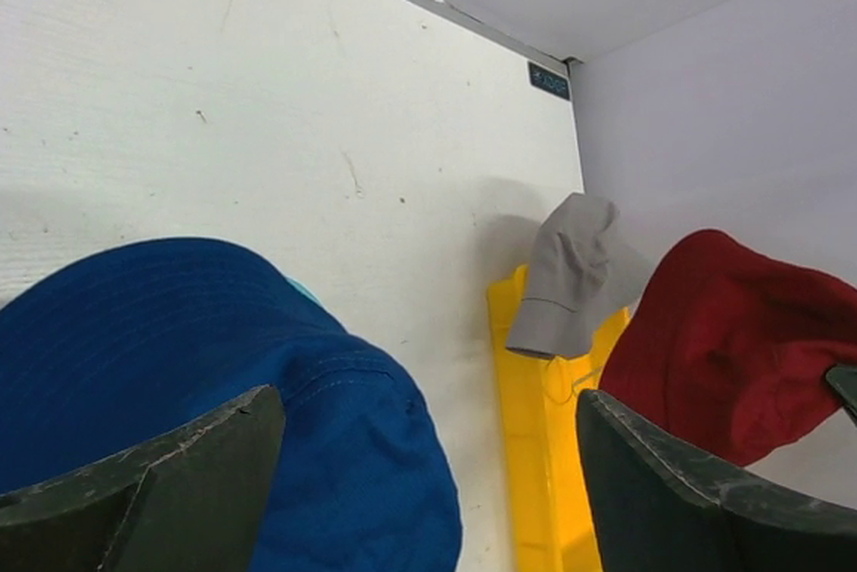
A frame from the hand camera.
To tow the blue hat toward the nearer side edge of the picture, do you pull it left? Yes.
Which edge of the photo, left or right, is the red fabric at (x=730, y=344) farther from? Left.
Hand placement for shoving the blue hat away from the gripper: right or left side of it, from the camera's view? Right.
